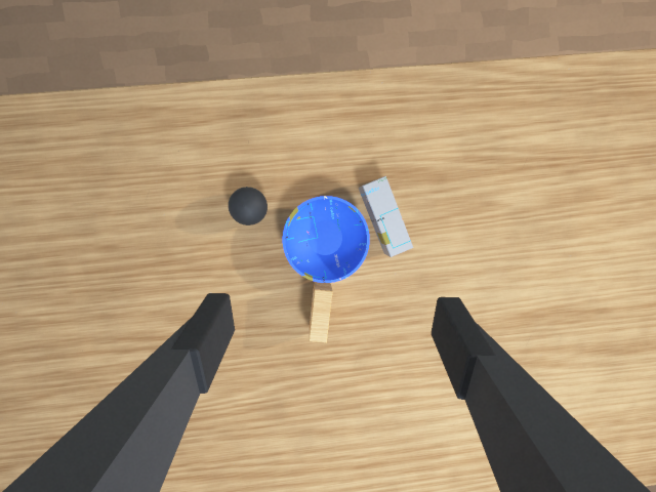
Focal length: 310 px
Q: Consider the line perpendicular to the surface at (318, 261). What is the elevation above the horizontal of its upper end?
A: 50 deg
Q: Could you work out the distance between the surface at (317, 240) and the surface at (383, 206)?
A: 3.5 inches
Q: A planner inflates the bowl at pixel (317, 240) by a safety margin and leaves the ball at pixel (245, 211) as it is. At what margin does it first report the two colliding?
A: 1.0 inches
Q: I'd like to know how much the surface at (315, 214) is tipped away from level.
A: 41 deg
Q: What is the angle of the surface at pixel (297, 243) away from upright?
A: 46 deg
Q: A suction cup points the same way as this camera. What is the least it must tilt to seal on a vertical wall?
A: 83 deg
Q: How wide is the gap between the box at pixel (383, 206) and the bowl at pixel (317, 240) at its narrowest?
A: 0.5 inches
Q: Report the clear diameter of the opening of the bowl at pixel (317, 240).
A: 3.6 inches
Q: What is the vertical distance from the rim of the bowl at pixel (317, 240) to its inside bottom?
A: 1.2 inches
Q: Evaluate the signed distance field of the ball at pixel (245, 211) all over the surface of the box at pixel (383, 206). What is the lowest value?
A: 4.2 inches
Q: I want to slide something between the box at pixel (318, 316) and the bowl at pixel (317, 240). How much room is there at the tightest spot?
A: 0.2 inches
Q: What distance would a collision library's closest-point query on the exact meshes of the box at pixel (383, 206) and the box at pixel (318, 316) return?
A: 3.0 inches
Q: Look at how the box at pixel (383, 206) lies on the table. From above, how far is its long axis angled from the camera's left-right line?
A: 67 deg
